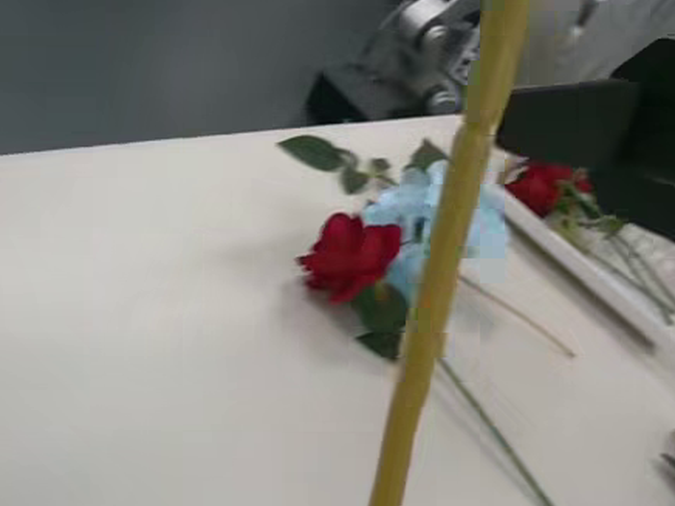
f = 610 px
**If the blue flower at pixel (x=417, y=203)'s image x-coordinate (increasing rightward) were mistakenly reported using the broad green leaf at pixel (x=313, y=152)'s, would the value be too small or too large? Answer in JSON.**
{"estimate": "too small"}

**If the photo is trimmed a little at a time from the bottom, which of the red flower at pixel (x=344, y=259) or the broad green leaf at pixel (x=313, y=152) gets cut off first? Answer in JSON.**
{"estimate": "the red flower"}

**A horizontal scan of the image sees the blue flower at pixel (x=417, y=203) before the broad green leaf at pixel (x=313, y=152). At which edge, right or left, does the scan finish? Answer in JSON.**
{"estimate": "left"}

